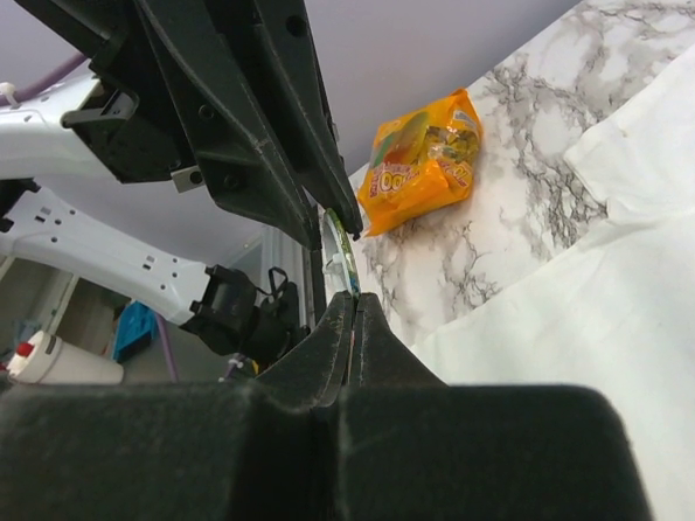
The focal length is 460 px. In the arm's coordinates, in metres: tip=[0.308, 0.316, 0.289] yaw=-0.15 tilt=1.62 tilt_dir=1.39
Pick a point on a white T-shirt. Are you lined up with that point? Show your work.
White T-shirt: at (634, 317)
Where the gripper would land if lowered vertically: (594, 491)
Offset right in the picture ≈ 0.069 m
Offset up in the picture ≈ 0.114 m
Picture right, in the arm's axes = (cos(yaw), sin(yaw)) = (cos(-0.15), sin(-0.15)) = (0.989, -0.149)
Picture up, in the arm's axes = (-sin(yaw), cos(yaw)) = (0.149, 0.989)
Move = offset right × picture right + offset up × picture up = 0.069 × (0.989, -0.149) + 0.114 × (0.149, 0.989) = (0.085, 0.102) m
Target = tip + move = (0.308, 0.316) + (0.085, 0.102) = (0.393, 0.418) m
Length of the move = √(0.085² + 0.102²) = 0.133 m
Lined up (within 0.02 m)? 0.133 ≥ 0.02, so no
